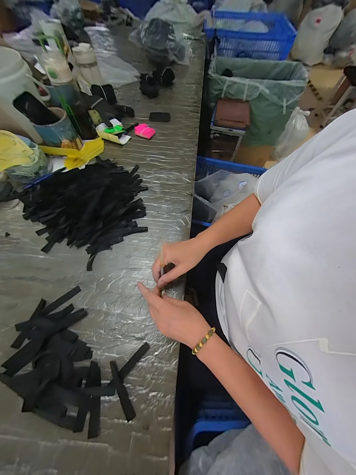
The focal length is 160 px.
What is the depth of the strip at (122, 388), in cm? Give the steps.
Endpoints: (110, 361), (132, 420)
Real span: about 11.0 cm
Span in the image = sqrt((132 - 110)^2 + (420 - 361)^2) = 63 px
Depth = focal length * real span / span in the image = 160 * 11.0 / 63 = 27.9 cm
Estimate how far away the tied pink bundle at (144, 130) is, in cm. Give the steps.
Endpoints: (134, 131), (155, 131)
Real span: about 8.2 cm
Span in the image = 155 - 134 = 21 px
Depth = focal length * real span / span in the image = 160 * 8.2 / 21 = 62.5 cm
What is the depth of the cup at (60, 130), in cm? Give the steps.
Endpoints: (50, 107), (75, 149)
Real span: about 16.4 cm
Span in the image = sqrt((75 - 50)^2 + (149 - 107)^2) = 49 px
Depth = focal length * real span / span in the image = 160 * 16.4 / 49 = 53.6 cm
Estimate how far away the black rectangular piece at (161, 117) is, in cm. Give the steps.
Endpoints: (149, 116), (170, 118)
Real span: about 9.4 cm
Span in the image = sqrt((170 - 149)^2 + (118 - 116)^2) = 21 px
Depth = focal length * real span / span in the image = 160 * 9.4 / 21 = 71.6 cm
